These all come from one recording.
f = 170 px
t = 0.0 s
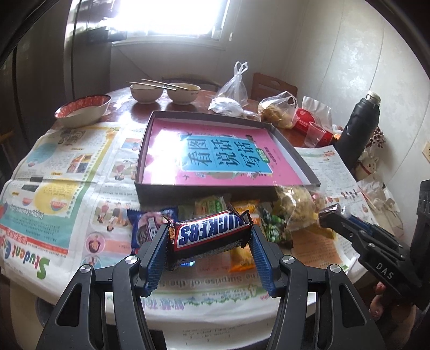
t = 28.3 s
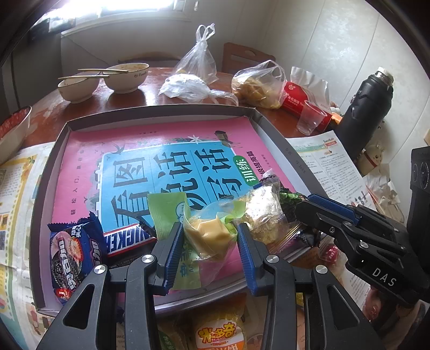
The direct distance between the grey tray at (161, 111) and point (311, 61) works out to 41.1 inches.
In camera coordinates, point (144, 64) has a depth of 12.2 inches.
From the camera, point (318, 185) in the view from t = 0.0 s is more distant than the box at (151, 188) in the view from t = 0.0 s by 2.6 inches.
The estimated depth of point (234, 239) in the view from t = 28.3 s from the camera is 4.3 inches.
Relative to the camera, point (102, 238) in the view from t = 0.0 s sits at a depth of 6.2 inches.
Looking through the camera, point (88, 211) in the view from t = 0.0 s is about 6.8 inches away.
